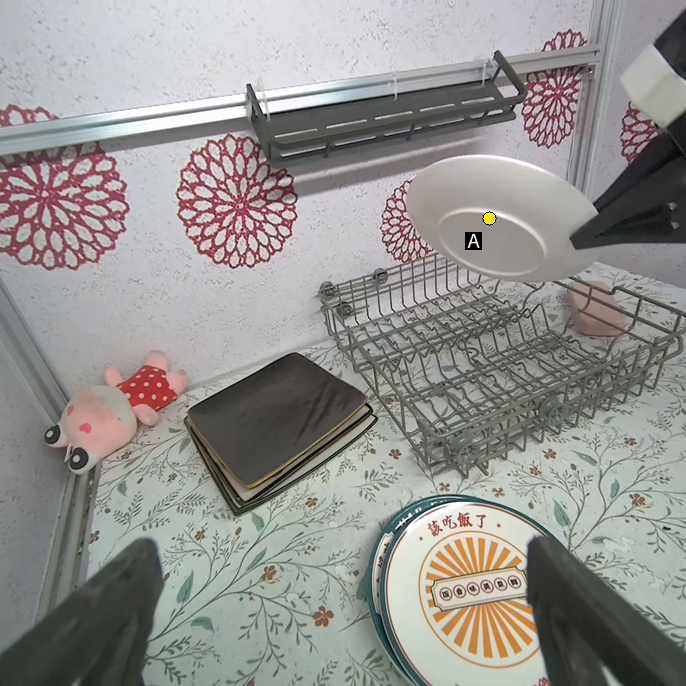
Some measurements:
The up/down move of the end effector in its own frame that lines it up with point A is 2.8 centimetres up.
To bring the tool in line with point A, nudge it right.
